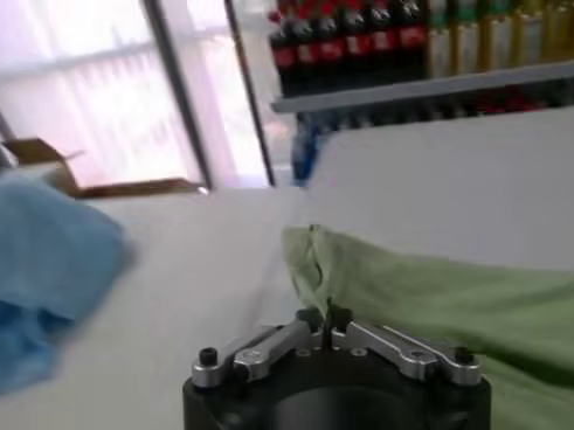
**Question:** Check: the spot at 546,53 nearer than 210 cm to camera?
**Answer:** Yes

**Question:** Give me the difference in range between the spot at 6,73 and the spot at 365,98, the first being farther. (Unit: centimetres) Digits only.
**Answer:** 98.5

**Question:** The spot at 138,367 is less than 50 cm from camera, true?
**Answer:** Yes

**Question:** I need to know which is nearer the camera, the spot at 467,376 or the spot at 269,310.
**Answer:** spot at 467,376

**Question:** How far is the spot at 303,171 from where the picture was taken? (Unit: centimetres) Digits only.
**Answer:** 123.8

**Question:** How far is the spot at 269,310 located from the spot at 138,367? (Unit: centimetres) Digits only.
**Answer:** 10.8

